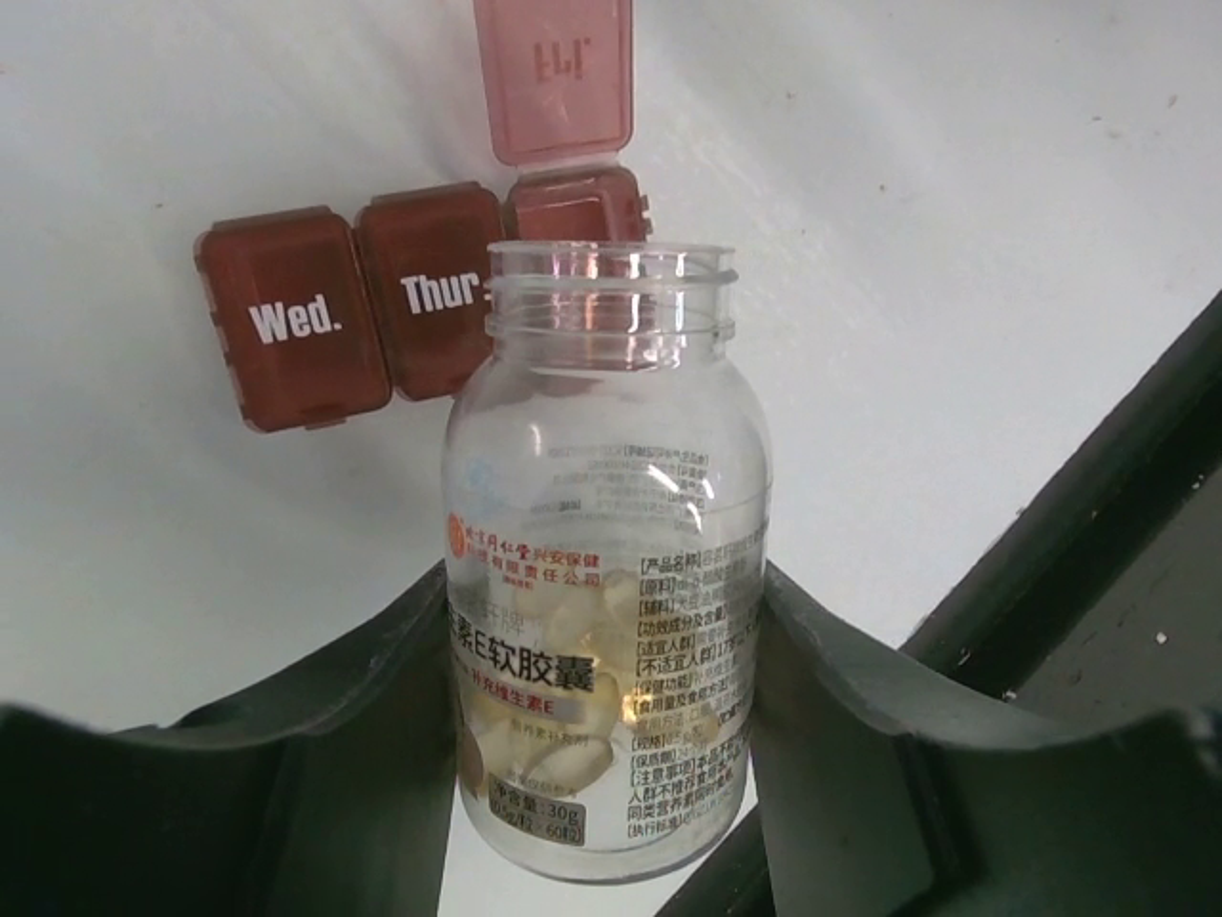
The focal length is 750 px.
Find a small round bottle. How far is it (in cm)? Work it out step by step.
Pixel: (608, 574)
Opposite edges: (608, 243), (608, 881)
Size in the image = 881 − 243 = 638 px
Real size ≈ 9.0 cm
Depth = focal length × real size / size in the image = 750 × 9.0 / 638 = 10.6 cm
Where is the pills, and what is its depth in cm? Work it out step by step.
Pixel: (554, 746)
Opposite edges: (525, 775), (612, 763)
Size in the image = √((612 − 525)² + (775 − 763)²) = 88 px
Real size ≈ 1.3 cm
Depth = focal length × real size / size in the image = 750 × 1.3 / 88 = 11.1 cm
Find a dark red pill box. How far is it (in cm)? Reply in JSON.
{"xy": [356, 298], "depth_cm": 14.1}
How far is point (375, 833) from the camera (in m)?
0.082
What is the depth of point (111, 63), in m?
0.144
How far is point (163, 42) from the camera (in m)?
0.145
